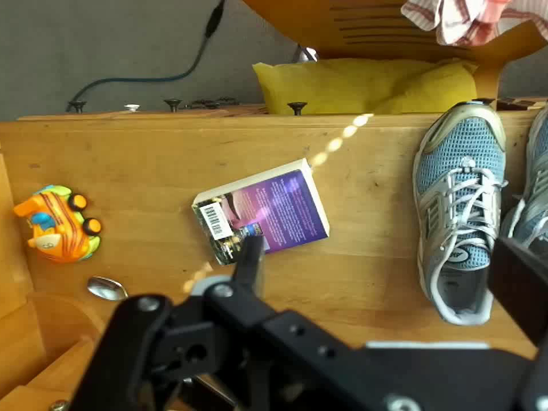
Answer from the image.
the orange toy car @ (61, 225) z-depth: 0.643 m
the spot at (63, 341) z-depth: 0.759 m
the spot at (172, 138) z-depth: 0.609 m
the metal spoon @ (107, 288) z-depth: 0.702 m
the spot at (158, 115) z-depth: 0.665 m
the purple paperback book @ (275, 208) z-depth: 0.565 m
